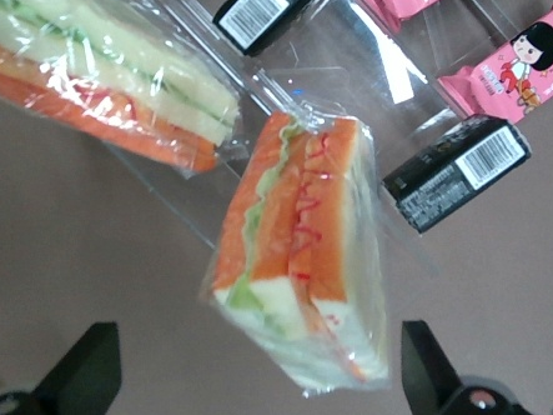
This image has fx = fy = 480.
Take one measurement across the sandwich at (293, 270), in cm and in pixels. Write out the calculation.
Physical size ≈ 12.6 cm
Edges: (281, 112), (302, 388)
Size in the image = √((302 − 281)² + (388 − 112)²) = 277 px
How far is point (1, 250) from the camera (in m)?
0.41
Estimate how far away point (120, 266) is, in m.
0.41
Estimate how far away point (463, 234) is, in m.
0.41
